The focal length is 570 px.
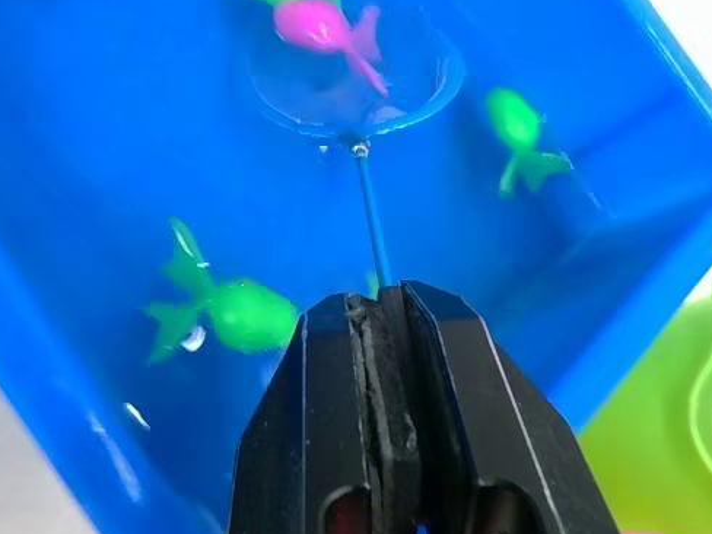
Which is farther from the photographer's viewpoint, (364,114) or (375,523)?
(364,114)

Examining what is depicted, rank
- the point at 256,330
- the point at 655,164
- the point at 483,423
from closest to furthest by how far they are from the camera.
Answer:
the point at 483,423 < the point at 256,330 < the point at 655,164

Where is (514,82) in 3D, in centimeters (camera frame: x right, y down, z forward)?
(5.9, -6.9, 21.7)

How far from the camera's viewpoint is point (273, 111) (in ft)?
0.579

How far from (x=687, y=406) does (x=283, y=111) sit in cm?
14.9

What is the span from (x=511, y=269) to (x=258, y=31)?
0.379 feet

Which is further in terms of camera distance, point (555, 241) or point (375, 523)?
point (555, 241)

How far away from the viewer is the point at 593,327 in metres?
0.144

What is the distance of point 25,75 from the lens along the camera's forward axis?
0.150 meters

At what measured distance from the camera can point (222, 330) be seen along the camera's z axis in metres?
0.147

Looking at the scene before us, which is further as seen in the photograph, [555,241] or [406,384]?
[555,241]

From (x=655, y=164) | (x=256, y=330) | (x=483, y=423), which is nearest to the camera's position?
(x=483, y=423)

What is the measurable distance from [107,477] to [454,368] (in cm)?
6.4

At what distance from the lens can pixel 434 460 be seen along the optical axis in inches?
2.58

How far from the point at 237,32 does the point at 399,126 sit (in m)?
0.059

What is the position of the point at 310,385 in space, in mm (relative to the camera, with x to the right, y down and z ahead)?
(-5, 14, 66)

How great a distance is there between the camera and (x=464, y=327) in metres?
0.073

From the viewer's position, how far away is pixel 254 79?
17.7cm

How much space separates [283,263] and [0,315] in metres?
0.083

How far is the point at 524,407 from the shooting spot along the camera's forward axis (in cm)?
6.5

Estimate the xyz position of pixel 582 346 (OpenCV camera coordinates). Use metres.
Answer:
(0.053, 0.019, 0.136)

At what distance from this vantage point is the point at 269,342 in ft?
0.484

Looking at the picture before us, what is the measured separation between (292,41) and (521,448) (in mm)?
157
